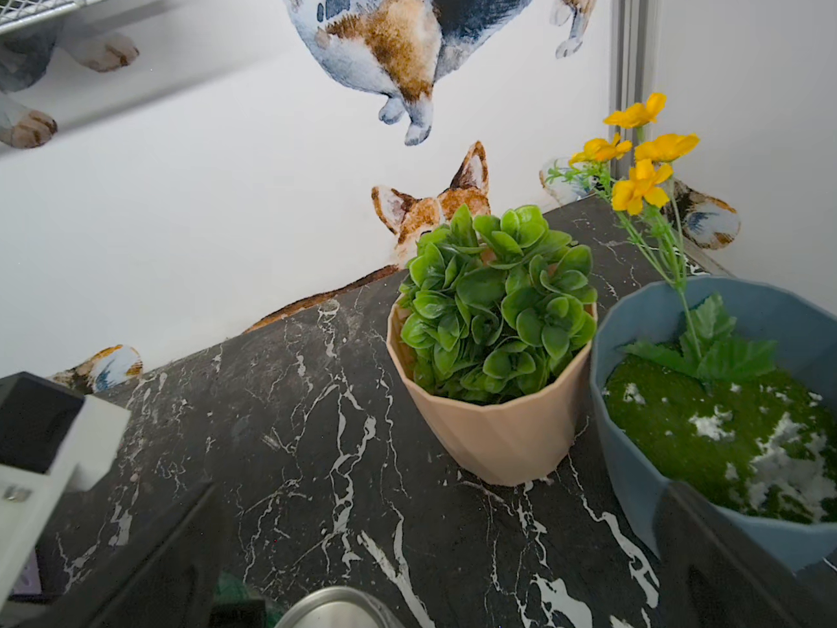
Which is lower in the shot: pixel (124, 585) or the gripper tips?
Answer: pixel (124, 585)
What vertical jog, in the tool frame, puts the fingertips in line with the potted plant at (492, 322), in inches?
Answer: 2.4 inches down
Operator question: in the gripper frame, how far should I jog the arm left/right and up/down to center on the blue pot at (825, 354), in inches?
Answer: 8.2 inches right, 2.5 inches down
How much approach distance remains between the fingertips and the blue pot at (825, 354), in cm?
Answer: 12.9 centimeters
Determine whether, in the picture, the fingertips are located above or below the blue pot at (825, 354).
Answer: below
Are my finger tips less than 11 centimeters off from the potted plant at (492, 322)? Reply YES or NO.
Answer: NO
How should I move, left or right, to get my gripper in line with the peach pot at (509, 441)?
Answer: right
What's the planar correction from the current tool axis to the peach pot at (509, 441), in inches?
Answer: 1.5 inches right, 4.8 inches down
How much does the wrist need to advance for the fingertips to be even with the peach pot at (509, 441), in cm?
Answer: 12.3 centimeters
